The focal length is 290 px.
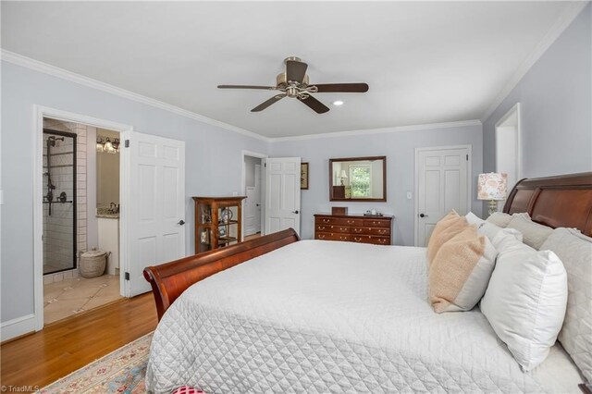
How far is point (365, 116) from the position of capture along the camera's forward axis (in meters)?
4.29

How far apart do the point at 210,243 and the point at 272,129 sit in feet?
7.51

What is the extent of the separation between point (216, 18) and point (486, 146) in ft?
13.7

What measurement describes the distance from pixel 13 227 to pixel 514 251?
3.56 m

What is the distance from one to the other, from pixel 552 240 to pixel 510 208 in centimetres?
137

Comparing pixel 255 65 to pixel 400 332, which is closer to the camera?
pixel 400 332

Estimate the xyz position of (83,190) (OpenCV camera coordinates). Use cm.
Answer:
(-320, -10, 431)

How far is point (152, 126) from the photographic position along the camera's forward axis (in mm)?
3656

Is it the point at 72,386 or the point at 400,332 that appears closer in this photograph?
the point at 400,332

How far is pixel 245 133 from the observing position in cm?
534

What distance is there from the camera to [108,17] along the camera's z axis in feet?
6.24

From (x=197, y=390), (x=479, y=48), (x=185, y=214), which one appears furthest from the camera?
(x=185, y=214)

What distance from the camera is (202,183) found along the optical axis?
4441 mm

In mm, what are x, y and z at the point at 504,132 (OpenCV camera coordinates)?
(2608, -804, 3568)

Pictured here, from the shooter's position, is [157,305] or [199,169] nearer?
[157,305]

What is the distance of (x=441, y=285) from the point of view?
133cm

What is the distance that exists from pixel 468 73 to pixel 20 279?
4.52 metres

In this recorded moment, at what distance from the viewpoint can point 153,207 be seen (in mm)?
3580

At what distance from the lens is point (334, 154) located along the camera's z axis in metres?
5.54

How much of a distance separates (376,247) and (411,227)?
8.24 feet

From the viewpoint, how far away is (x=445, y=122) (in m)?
4.68

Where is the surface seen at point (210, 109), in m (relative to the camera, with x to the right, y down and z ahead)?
(-1.20, -1.22, 3.99)

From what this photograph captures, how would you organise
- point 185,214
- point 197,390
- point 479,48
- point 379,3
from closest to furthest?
point 197,390, point 379,3, point 479,48, point 185,214
